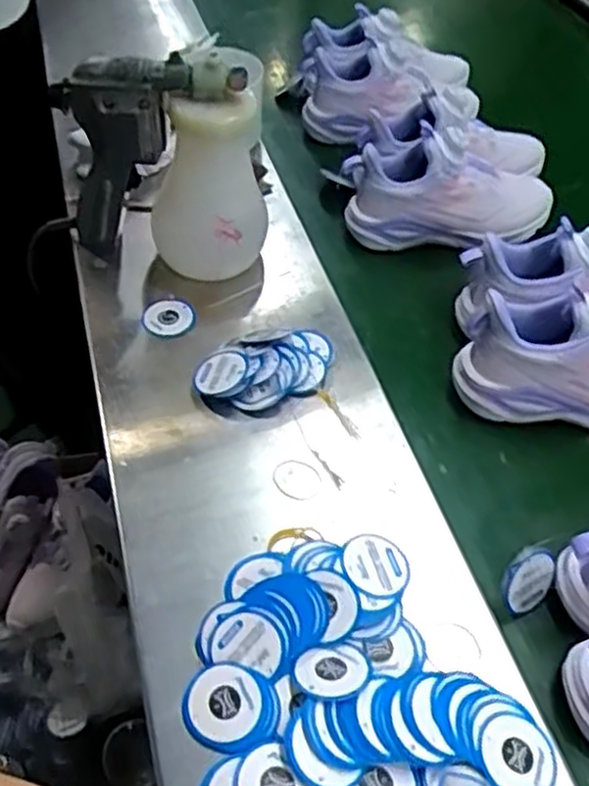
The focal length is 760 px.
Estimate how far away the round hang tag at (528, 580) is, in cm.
52.4
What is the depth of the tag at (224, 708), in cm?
46.7
